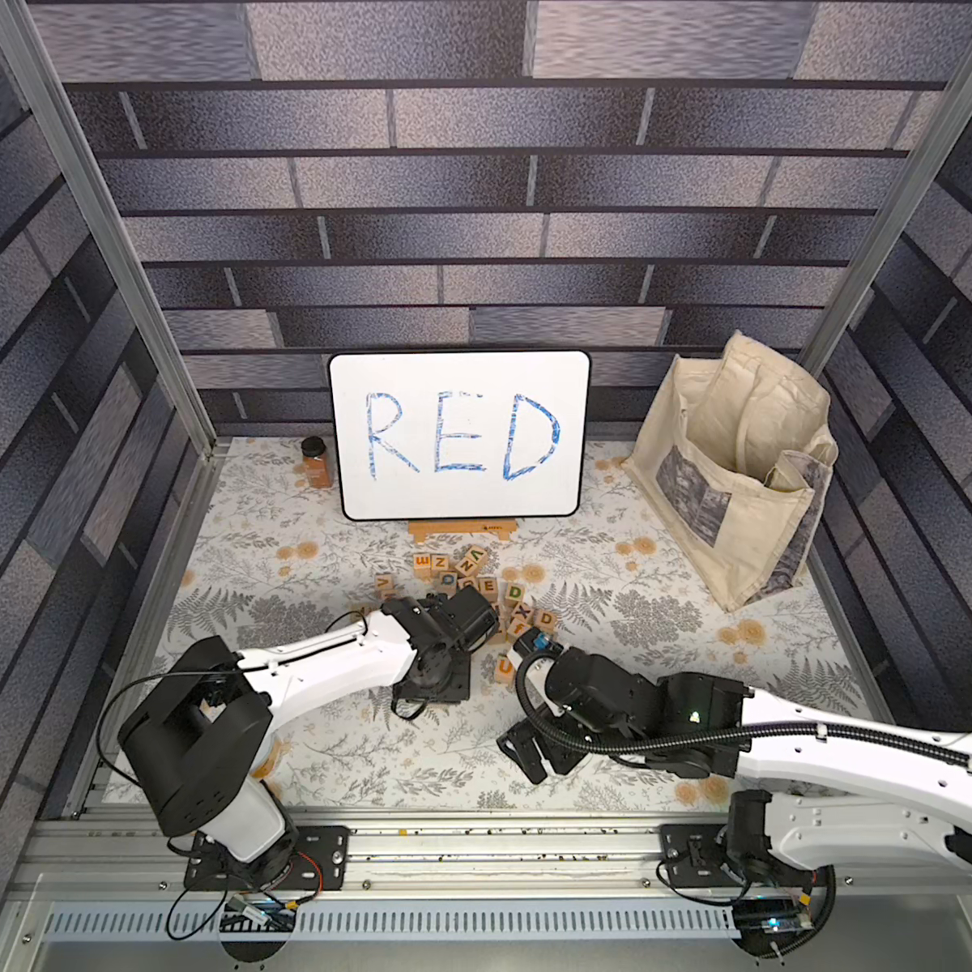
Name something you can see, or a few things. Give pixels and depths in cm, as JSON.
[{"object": "aluminium rail base", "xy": [909, 895], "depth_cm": 76.4}, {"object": "beige canvas tote bag", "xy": [733, 450], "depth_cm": 105.5}, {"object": "whiteboard with RED writing", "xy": [419, 435], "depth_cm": 97.9}, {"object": "small brown spice jar", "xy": [317, 463], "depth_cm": 110.0}, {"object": "wooden whiteboard stand", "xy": [419, 528], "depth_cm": 104.7}]
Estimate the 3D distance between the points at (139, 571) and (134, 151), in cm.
66.5
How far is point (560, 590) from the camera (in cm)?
101.4
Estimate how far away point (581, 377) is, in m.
0.940
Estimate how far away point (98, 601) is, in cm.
91.0
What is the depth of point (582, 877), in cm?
74.4
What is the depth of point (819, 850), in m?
0.594
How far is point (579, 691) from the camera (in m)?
0.539
